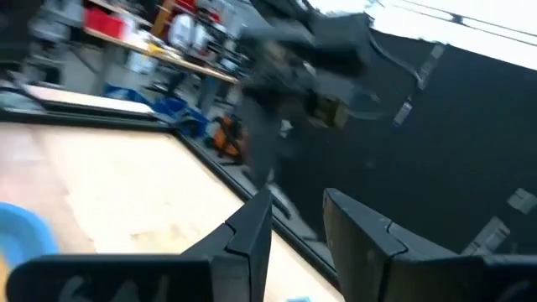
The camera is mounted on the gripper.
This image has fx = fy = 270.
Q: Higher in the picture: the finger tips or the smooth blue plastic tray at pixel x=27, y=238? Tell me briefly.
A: In the picture, the finger tips appear higher than the smooth blue plastic tray at pixel x=27, y=238.
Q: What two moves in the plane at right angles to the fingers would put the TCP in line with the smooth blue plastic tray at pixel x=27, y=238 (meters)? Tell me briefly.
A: 0.267 meters left and 0.130 meters down, roughly.
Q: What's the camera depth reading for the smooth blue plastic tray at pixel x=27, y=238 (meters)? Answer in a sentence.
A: The smooth blue plastic tray at pixel x=27, y=238 sits about 0.285 meters away.
